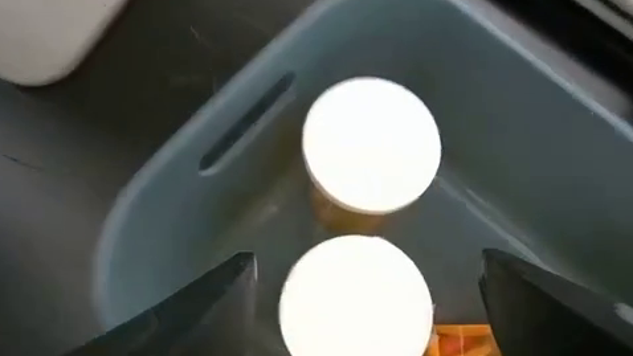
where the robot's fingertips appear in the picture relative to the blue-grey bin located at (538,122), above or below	below
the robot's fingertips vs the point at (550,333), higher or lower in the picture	higher
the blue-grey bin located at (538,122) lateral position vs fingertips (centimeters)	right: 6.2
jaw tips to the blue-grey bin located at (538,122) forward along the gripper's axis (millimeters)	59
